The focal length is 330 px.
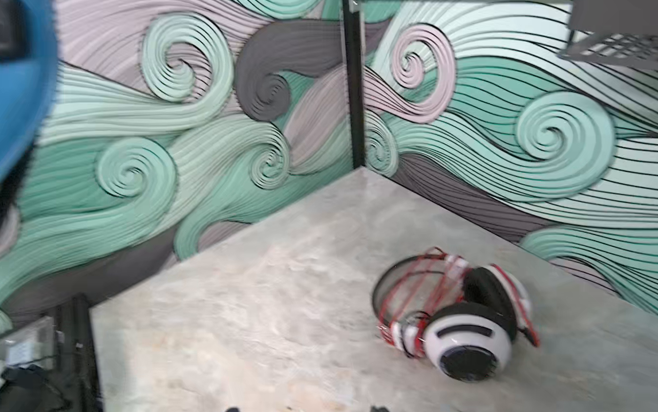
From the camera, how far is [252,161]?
774 mm

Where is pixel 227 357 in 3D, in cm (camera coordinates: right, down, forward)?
(-16.1, 22.6, 49.7)

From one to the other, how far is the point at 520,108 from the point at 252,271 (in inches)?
21.18

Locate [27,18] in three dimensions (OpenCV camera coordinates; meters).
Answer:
(-0.089, -0.051, 0.095)

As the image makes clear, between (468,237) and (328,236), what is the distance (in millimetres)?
273

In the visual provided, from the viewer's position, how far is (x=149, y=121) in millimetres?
616

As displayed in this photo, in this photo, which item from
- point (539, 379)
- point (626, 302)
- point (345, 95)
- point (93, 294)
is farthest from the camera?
point (345, 95)

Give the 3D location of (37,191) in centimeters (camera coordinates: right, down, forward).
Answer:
(-51.2, -2.4, 54.5)

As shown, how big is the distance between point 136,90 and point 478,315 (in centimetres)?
64.1

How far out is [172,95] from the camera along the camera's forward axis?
0.624m

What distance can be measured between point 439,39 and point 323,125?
1.034 feet

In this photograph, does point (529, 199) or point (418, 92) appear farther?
point (418, 92)

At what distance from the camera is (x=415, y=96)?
2.413ft

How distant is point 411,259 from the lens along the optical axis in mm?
577

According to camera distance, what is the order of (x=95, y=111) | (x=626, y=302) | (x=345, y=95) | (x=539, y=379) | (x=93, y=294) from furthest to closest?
1. (x=345, y=95)
2. (x=93, y=294)
3. (x=95, y=111)
4. (x=626, y=302)
5. (x=539, y=379)

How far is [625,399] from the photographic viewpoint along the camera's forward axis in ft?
1.338

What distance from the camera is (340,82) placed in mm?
839

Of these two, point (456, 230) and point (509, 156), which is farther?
point (456, 230)

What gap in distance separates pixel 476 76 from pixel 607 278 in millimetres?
372

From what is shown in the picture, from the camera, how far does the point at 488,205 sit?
26.81 inches

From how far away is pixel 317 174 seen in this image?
904 mm

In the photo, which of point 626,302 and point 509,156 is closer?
point 626,302

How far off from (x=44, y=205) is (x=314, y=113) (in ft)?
1.918
